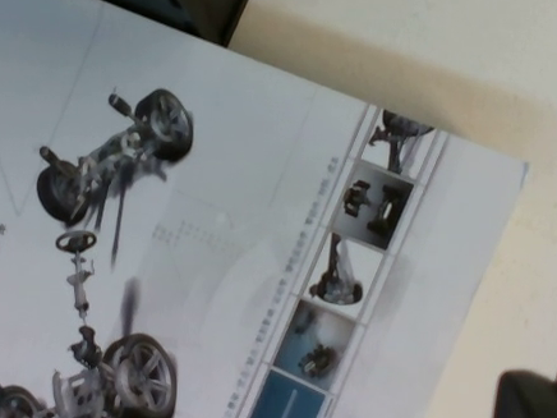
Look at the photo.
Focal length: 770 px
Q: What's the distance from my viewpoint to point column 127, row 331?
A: 0.274 m
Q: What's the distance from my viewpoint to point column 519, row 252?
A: 0.289 m
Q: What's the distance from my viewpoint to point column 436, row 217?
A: 0.265 m
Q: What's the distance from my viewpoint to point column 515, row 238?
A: 0.290 m
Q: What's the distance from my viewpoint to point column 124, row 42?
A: 0.286 m
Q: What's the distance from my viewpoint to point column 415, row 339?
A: 0.263 m
